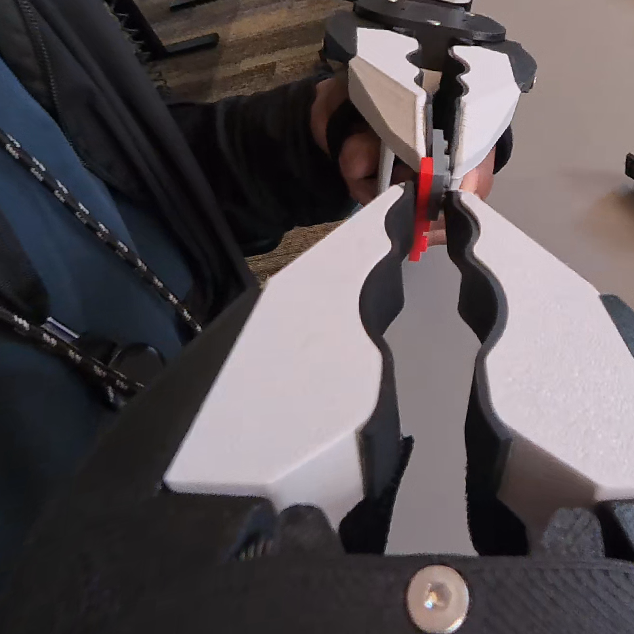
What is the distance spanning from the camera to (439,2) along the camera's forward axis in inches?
9.62

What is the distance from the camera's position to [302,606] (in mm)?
56

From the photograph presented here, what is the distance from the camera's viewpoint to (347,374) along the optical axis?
82 mm

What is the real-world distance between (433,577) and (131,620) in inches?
1.11

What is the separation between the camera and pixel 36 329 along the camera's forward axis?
25.1cm

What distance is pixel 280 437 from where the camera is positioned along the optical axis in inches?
2.97

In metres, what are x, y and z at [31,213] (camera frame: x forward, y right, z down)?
(0.263, -0.119, -0.050)

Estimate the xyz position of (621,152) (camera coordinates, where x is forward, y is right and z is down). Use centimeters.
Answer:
(30.4, 20.2, -10.9)

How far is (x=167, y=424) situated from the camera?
0.263 feet

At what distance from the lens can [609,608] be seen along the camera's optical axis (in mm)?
50

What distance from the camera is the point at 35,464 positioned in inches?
9.95

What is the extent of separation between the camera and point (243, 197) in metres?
0.360

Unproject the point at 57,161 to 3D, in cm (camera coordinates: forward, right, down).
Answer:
(27.6, -11.7, -7.7)
